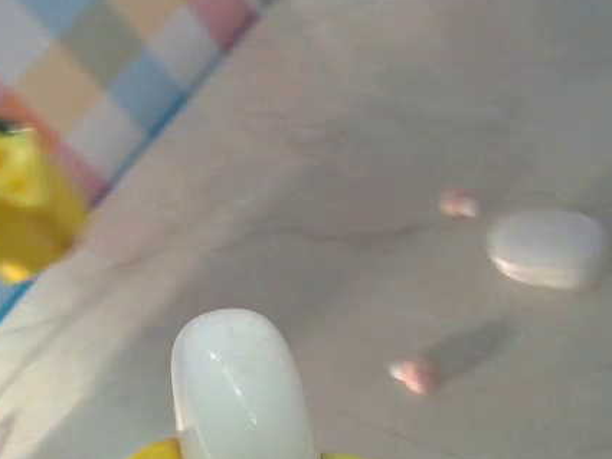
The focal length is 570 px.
> How far is the spot at pixel (465,428) from me, looking through this camera, in cm?
31
> How far is the spot at pixel (267,252) from me, looking through this camera, in cm?
48
> How far is the spot at pixel (575,258) from me, looking through this camera, in cm?
31
> How far is the spot at pixel (382,158) from me, looking through this camera, in cm?
49
> How far is the spot at pixel (199,108) from me, looking through this camera, in cm?
74
